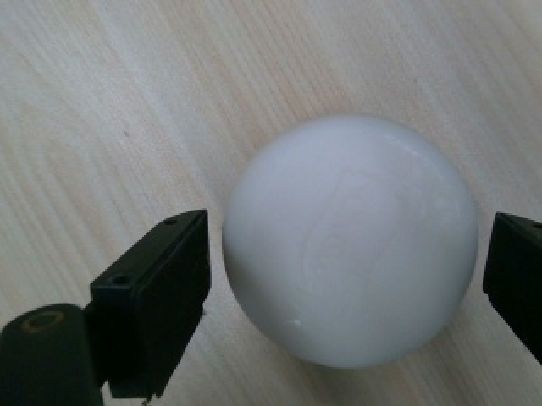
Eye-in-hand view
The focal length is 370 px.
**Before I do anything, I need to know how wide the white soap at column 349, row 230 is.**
I'd say 6.3 centimetres.

